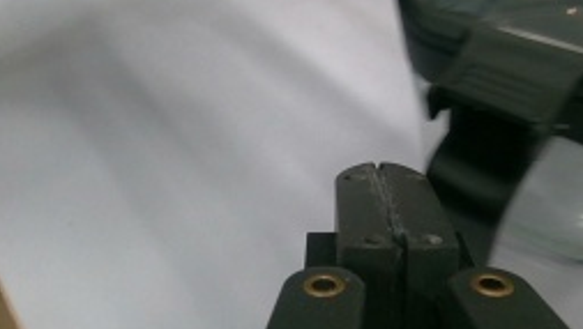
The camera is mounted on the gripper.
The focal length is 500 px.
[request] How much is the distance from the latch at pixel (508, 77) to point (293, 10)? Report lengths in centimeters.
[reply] 16.9 cm
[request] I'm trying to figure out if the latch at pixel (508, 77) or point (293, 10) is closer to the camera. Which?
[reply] The latch at pixel (508, 77)
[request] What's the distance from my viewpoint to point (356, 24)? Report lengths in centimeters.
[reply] 23.3 cm
